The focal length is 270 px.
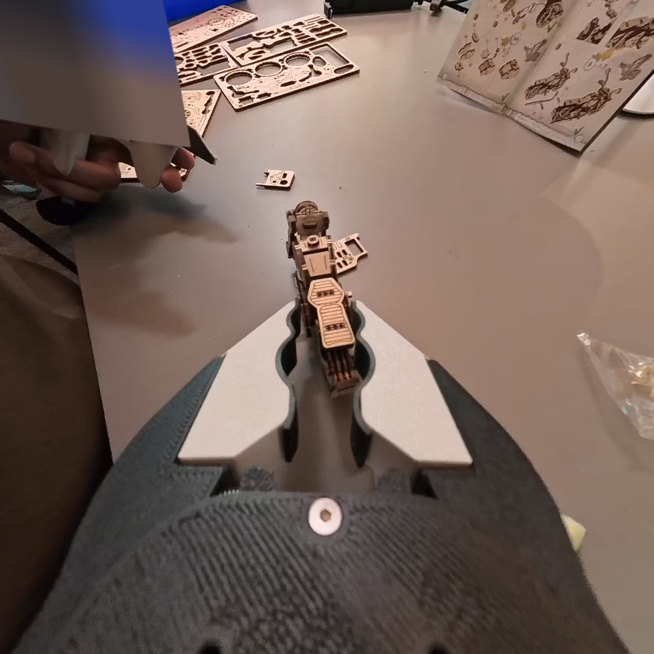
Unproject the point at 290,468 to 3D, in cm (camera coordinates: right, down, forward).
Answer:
(-2.0, 7.7, 14.8)

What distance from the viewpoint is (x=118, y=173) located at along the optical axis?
0.760 feet

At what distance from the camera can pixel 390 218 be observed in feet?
0.751

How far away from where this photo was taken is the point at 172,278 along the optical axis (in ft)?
0.698

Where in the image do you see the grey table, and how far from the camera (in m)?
[460,230], 0.219 m

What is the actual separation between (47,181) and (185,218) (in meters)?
0.096

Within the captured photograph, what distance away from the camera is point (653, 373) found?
156mm

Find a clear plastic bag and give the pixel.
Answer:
(623, 382)

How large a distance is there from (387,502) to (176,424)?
5.4 centimetres

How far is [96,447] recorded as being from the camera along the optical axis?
0.513 feet

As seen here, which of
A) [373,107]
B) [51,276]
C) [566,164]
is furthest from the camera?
[373,107]

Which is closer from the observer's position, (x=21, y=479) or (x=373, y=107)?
(x=21, y=479)

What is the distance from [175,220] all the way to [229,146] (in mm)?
110

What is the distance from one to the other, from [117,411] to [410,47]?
0.529 metres

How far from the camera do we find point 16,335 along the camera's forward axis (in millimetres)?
156

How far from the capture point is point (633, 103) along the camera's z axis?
27.5 cm

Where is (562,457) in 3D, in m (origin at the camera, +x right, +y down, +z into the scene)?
(0.123, 0.068, 0.144)

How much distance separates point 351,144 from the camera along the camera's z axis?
278 mm

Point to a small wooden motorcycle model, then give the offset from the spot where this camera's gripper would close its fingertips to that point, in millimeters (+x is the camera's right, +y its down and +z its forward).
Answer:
(318, 262), offset (-4, -20, -6)

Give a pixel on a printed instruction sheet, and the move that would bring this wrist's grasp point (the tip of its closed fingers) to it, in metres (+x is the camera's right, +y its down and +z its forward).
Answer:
(548, 67), offset (0.203, -0.223, 0.098)

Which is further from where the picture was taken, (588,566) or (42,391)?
(42,391)
